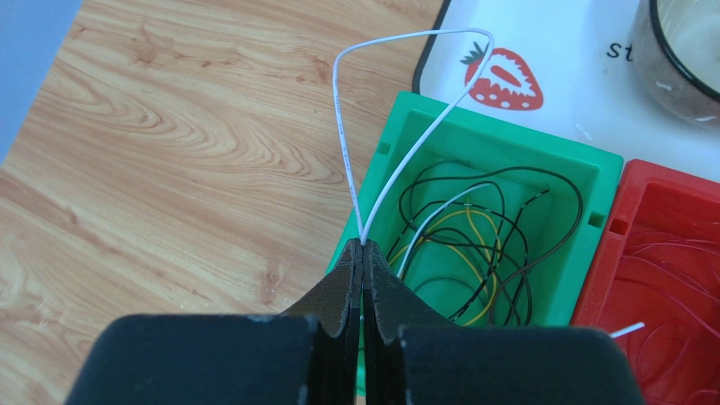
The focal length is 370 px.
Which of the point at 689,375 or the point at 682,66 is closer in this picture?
the point at 682,66

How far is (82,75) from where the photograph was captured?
364mm

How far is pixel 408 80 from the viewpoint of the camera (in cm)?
29.0

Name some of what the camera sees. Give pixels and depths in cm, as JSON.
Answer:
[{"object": "green bin", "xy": [507, 139], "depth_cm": 18.9}]

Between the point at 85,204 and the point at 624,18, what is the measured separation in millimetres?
473

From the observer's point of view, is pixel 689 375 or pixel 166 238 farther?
pixel 166 238

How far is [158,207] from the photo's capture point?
0.32 metres

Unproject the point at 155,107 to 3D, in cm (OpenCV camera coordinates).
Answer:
(-19.6, -9.2, 33.8)

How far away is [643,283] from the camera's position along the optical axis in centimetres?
23.1

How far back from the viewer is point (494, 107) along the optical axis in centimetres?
26.8

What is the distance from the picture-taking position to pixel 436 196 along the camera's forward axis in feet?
0.87

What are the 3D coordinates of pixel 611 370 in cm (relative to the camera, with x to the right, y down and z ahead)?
(2.1, 1.4, 3.0)

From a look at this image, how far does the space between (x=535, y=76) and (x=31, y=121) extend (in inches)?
18.75

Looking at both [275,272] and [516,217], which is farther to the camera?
[275,272]

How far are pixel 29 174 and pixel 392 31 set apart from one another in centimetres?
37.7

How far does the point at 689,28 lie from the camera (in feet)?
0.78

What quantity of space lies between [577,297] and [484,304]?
81mm

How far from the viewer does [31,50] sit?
1.290ft
